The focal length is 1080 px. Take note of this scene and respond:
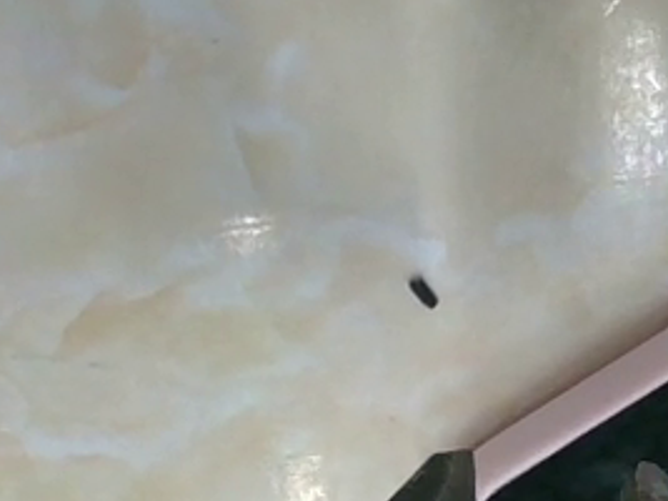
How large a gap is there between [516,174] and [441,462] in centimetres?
5.6

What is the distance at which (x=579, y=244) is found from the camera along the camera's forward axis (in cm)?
18.5

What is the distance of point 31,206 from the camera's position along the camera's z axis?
0.563ft

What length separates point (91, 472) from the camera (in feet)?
0.64

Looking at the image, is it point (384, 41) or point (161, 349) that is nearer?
point (384, 41)

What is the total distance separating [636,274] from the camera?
0.19m

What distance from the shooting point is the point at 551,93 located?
17.1 cm

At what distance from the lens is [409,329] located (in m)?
0.19

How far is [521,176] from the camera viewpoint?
17.8cm

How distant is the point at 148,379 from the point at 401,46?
0.07 metres

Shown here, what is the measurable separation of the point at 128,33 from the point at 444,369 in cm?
7.7

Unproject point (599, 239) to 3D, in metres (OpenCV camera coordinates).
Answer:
(0.046, -0.002, 0.185)

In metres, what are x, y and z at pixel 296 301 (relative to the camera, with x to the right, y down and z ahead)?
(-0.006, 0.009, 0.184)

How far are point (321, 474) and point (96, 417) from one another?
41mm

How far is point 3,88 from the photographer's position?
0.16m

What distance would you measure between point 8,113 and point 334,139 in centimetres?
4.6

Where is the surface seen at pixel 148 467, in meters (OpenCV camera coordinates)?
(-0.032, 0.038, 0.196)

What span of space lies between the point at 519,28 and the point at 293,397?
0.07m

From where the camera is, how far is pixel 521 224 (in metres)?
0.18
